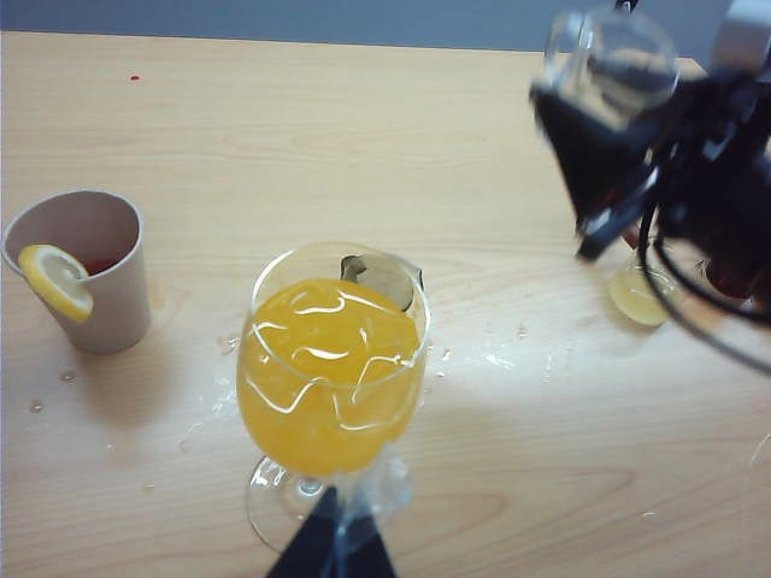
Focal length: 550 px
(1) Before I pick it up, is the orange juice at pixel (330, 370) wider than 5 cm?
Solution: yes
(2) Give the depth of the orange juice at pixel (330, 370) relative to the camera. Give it in centimeters. Roughly is fine.
Solution: 21 cm
